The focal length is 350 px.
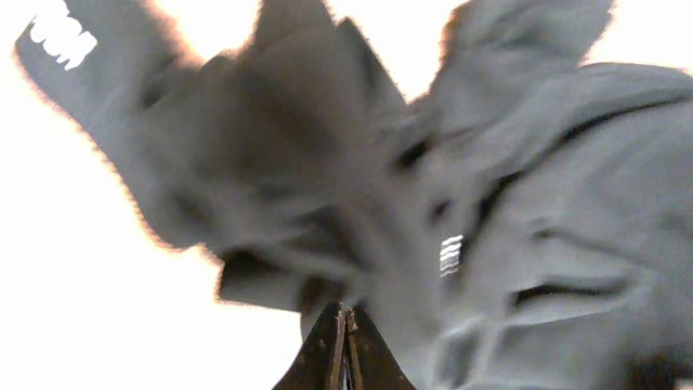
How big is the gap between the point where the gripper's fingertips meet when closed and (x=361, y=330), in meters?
0.021

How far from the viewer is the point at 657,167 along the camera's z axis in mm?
216

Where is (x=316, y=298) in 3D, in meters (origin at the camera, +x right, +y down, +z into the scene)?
(-0.019, 0.063, 0.218)

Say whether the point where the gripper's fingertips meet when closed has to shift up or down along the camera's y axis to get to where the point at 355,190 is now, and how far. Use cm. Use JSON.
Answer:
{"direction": "up", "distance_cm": 3.7}

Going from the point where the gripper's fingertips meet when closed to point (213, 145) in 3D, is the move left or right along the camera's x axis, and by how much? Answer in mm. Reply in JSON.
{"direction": "left", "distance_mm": 70}

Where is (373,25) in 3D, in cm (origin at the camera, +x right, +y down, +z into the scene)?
(1.3, -8.7, 17.9)

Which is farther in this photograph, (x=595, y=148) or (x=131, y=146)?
(x=595, y=148)

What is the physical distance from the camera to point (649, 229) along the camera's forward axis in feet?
0.747

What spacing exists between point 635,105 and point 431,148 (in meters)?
0.125

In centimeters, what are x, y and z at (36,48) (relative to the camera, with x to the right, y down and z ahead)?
(-14.9, -7.1, 16.7)

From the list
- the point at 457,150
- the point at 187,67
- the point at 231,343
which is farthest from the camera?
the point at 231,343

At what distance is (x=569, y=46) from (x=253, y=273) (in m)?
0.220

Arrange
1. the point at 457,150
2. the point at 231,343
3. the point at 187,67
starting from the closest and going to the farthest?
the point at 187,67, the point at 457,150, the point at 231,343

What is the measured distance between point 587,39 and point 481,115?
7.0 cm

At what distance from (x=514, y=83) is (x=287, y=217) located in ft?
0.482

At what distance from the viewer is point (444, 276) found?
218mm

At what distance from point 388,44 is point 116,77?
0.139 meters

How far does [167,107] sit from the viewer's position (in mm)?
181

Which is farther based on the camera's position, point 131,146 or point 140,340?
point 140,340

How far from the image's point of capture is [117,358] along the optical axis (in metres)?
0.218

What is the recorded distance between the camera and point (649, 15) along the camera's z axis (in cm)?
19.0

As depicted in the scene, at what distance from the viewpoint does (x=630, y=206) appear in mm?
222

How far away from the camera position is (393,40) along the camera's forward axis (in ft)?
0.596

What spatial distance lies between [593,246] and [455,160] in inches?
4.51

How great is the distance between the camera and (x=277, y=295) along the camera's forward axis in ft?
0.709

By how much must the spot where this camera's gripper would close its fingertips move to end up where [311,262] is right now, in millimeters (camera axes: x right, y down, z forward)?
(-21, 6, 116)
